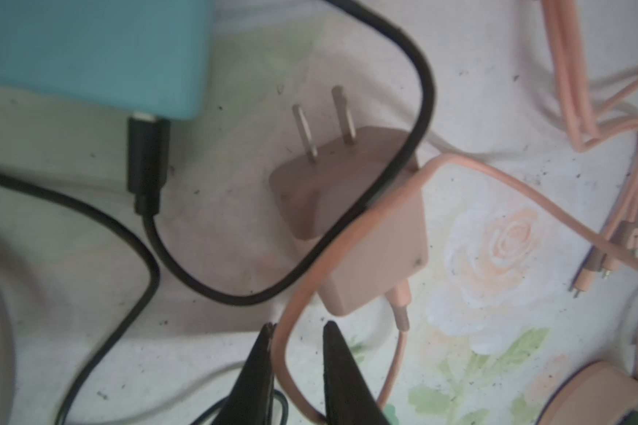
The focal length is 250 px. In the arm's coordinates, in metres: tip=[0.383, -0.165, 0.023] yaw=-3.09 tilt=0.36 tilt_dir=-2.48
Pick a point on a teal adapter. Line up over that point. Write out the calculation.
Teal adapter: pixel (72, 44)
Going straight down, the gripper lands at: (291, 320)
Error right in the image ≈ -0.046 m
Error up in the image ≈ 0.086 m
Image right, in the arm's axes = (cos(yaw), sin(yaw)) = (cos(-3.09), sin(-3.09)) = (-0.999, -0.052)
Image up, in the arm's axes = (-sin(yaw), cos(yaw)) = (0.052, -0.999)
Move = error right · image right + error up · image up = -0.046 · (-0.999, -0.052) + 0.086 · (0.052, -0.999) = (0.050, -0.084) m
New position = tip + move = (0.383, -0.165) + (0.050, -0.084) = (0.433, -0.249) m
Length of the move = √(0.050² + (-0.084)²) = 0.098 m
Already lined up (within 0.02 m)? 0.098 ≥ 0.02, so no
